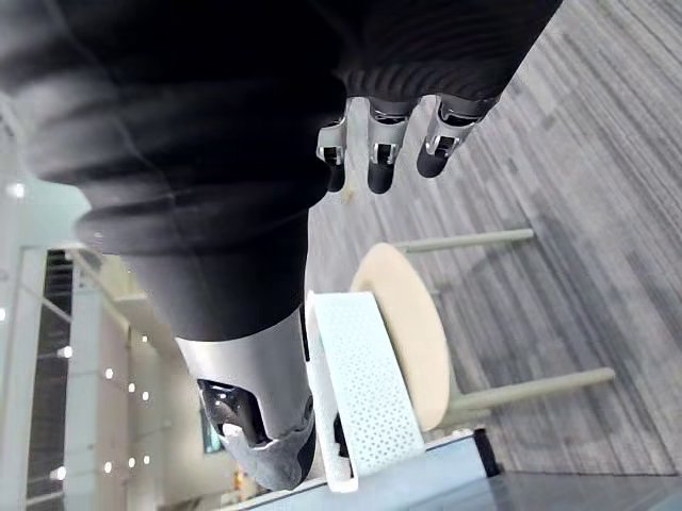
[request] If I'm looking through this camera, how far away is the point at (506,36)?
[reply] 6.8 centimeters
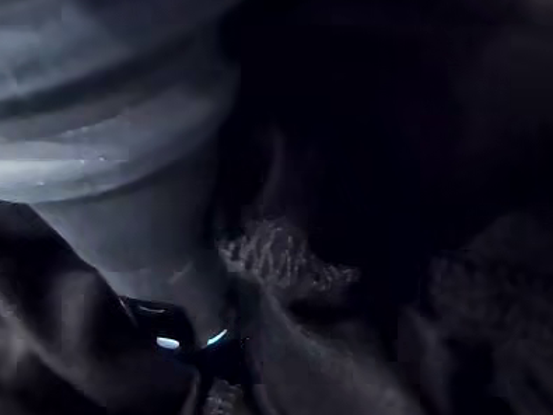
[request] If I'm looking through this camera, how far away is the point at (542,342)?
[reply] 7.1 centimeters
